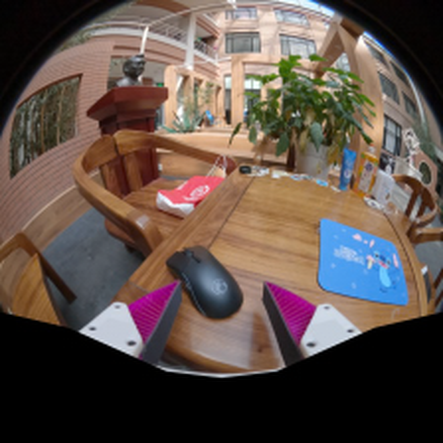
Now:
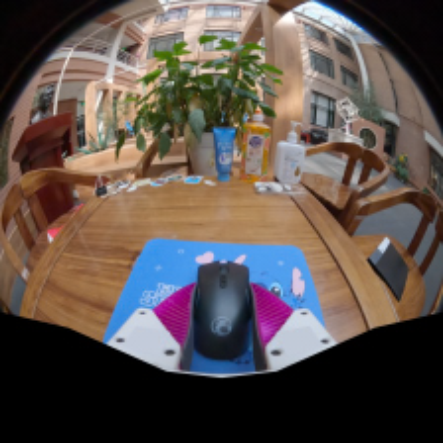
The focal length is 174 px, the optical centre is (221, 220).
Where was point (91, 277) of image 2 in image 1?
[286, 235]
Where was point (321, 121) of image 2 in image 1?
[389, 147]
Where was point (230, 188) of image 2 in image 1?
[350, 197]
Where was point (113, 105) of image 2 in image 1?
[194, 92]
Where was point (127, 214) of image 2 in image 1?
[288, 196]
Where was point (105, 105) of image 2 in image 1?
[186, 91]
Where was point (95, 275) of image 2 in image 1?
[289, 234]
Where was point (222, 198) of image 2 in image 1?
[349, 203]
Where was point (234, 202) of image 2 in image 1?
[357, 208]
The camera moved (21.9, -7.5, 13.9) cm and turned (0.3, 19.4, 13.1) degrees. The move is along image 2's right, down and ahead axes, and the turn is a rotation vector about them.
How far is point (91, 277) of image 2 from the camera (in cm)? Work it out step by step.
In image 1: (286, 235)
Lens distortion: too large to triangulate
Depth ≈ 20.0 cm
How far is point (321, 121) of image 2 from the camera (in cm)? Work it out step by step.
In image 1: (389, 147)
Lens distortion: too large to triangulate
Depth ≈ 568.3 cm
